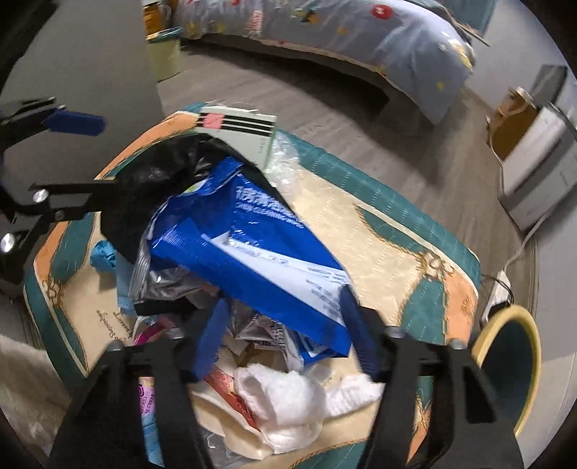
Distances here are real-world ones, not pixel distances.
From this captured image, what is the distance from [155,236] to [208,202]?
0.033 meters

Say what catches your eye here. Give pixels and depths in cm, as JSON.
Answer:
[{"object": "glossy blue crinkled wipes packet", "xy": [252, 248], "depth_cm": 11.9}, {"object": "soft white wad", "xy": [289, 393], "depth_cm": 10.7}]

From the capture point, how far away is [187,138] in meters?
0.121

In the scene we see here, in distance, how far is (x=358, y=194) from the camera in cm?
22.9

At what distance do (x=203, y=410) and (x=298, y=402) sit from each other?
85 millimetres

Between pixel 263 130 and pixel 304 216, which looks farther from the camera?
pixel 304 216

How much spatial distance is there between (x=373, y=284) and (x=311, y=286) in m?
0.100

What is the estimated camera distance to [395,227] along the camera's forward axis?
213mm

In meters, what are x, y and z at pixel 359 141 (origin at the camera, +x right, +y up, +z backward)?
(0.244, 0.313, -0.658)

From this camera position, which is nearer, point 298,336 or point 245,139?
point 298,336

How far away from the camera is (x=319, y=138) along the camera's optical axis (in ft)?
2.104

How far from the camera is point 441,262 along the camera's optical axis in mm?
195

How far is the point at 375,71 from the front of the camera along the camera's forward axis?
0.564 meters

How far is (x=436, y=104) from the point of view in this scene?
0.481m

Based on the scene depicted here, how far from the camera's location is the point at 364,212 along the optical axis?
0.222 m

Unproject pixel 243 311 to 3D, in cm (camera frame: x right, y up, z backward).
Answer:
(-2.4, -4.3, -12.1)

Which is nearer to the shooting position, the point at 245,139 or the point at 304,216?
the point at 245,139

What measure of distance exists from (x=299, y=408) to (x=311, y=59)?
3.473 feet
